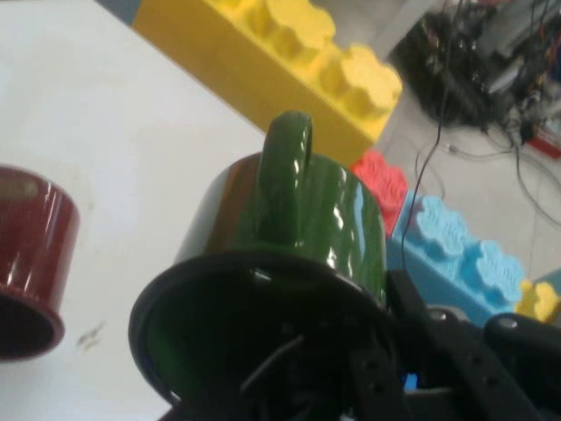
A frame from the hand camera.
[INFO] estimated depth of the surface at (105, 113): 54.5cm
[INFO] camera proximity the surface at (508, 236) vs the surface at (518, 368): the surface at (518, 368)
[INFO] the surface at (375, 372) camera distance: 10.7cm
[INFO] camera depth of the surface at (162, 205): 52.3cm
